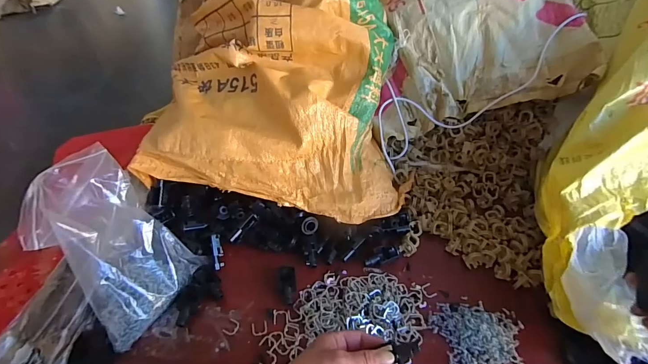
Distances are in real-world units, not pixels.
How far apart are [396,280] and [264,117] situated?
0.32 metres

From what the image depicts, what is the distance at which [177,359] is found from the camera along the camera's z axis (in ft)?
1.39

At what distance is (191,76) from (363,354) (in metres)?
0.55

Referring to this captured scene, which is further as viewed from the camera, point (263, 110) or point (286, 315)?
point (263, 110)

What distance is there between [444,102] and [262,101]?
295mm

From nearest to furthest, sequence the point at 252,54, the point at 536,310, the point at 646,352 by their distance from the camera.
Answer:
the point at 646,352, the point at 536,310, the point at 252,54

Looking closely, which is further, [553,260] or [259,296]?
[259,296]

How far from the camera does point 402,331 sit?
1.475 feet

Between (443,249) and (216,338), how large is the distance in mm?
350

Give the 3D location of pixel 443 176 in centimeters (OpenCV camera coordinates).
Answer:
(20.7, -0.9, 60.1)

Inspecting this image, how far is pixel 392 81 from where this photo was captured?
24.03 inches

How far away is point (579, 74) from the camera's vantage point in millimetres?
520

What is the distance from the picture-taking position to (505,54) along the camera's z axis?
21.69 inches

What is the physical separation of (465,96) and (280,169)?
0.33 metres

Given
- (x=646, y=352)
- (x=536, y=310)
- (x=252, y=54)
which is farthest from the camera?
(x=252, y=54)

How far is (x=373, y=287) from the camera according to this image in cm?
48.6

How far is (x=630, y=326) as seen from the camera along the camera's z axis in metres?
0.40

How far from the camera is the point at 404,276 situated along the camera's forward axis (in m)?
0.50

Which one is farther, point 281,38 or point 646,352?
point 281,38

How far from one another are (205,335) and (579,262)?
0.47m

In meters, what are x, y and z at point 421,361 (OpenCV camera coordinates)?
(0.121, 0.222, 0.428)

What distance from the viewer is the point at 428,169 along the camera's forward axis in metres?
0.61

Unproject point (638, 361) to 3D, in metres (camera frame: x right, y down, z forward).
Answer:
(0.367, 0.210, 0.406)
